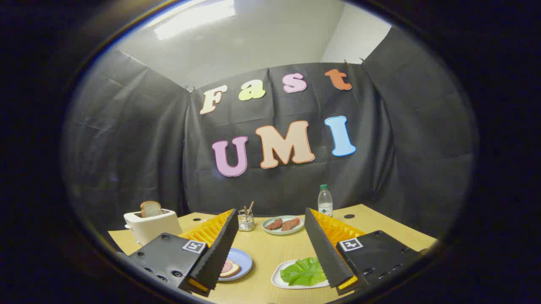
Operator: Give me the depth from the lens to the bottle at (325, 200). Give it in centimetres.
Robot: 52.6
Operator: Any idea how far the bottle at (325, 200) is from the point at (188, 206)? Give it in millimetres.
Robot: 1089
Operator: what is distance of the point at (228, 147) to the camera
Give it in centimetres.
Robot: 103.5
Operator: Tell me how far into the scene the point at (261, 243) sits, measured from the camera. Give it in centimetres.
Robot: 45.2
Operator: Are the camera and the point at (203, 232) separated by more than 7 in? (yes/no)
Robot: no
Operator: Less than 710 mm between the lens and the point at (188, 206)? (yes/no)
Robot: no
